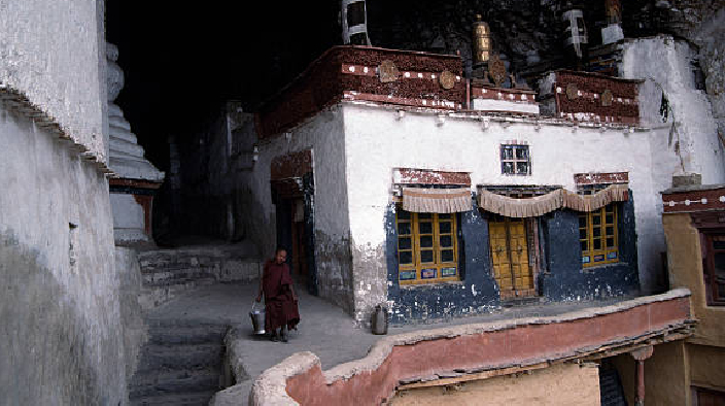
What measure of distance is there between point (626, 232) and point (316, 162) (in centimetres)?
791

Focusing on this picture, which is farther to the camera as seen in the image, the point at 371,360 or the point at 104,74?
the point at 104,74

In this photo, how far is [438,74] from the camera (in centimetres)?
1000

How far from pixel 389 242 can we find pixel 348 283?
104 centimetres

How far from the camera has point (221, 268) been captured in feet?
38.3

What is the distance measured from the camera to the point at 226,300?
10119 millimetres

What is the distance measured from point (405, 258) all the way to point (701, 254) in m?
6.36

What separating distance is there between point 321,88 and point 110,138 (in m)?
4.79

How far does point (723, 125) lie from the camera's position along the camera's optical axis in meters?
14.2

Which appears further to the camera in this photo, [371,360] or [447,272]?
[447,272]

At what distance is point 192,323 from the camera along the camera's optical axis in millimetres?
8554

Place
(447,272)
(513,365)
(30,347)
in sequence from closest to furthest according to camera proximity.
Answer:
(30,347) → (513,365) → (447,272)

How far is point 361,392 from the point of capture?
580 centimetres

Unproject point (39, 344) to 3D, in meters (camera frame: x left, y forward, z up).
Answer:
(2.27, 3.62, -1.00)

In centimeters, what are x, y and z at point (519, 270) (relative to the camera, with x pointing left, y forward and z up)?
(-340, 1133, -146)

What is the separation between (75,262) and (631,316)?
9283mm

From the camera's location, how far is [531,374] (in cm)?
836

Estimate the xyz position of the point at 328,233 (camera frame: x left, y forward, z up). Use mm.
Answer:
(651, 9787, -572)

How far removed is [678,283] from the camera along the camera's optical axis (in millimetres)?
11215

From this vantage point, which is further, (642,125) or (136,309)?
(642,125)

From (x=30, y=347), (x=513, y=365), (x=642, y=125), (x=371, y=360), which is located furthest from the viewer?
(x=642, y=125)

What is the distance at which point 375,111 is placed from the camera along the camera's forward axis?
933 cm

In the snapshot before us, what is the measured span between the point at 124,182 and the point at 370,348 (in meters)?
7.18
